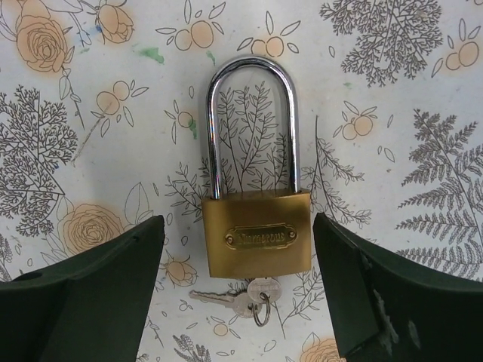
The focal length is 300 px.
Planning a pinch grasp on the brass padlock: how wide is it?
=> 4.8 cm
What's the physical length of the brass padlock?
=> 11.5 cm
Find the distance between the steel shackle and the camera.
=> 14.8 cm
